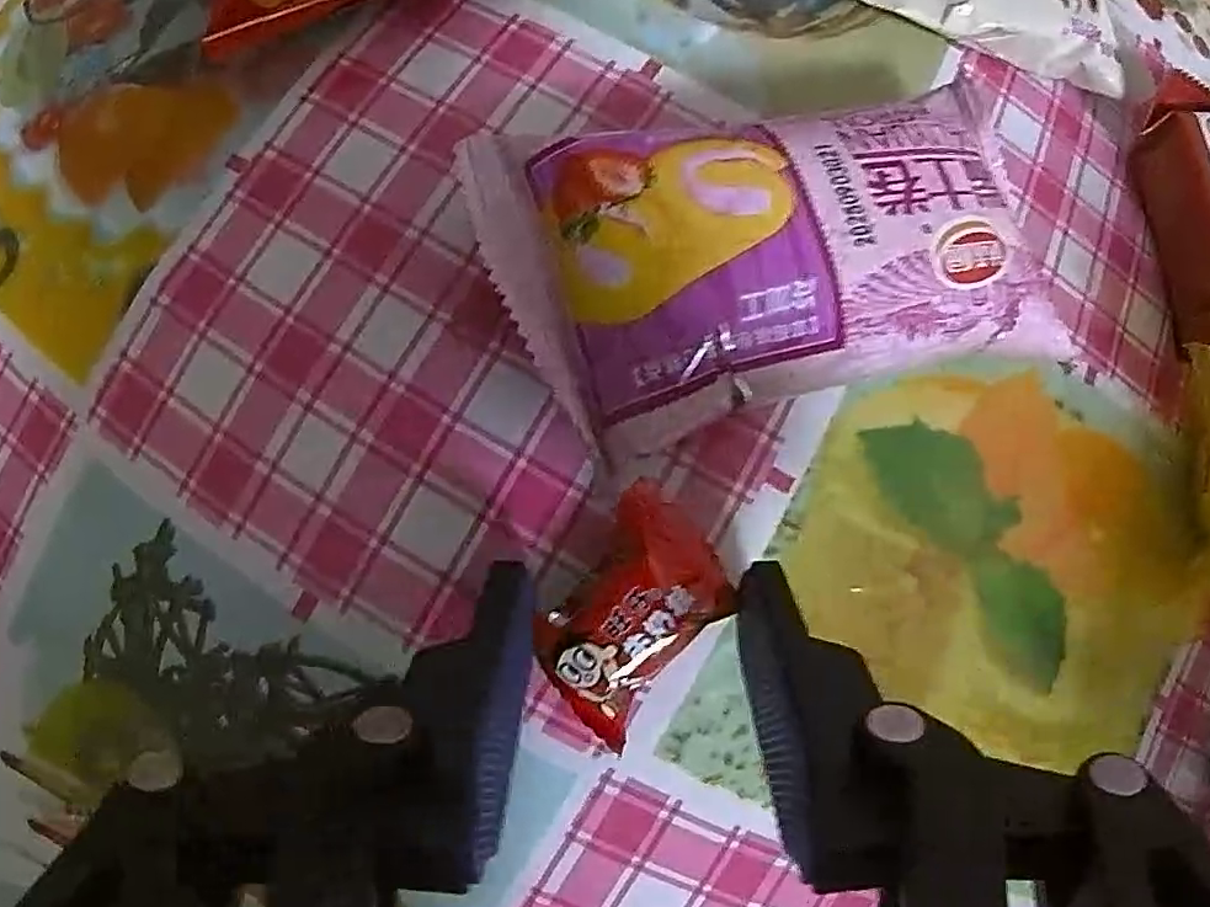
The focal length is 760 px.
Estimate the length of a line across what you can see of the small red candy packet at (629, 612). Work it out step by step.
True size ≈ 3.6 cm
Edge pixels: (563, 699), (697, 526)
Apparent size = √((697 − 563)² + (699 − 526)²) = 219 px
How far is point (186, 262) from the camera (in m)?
0.132
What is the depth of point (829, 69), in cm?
15.9
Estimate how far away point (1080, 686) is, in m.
0.137
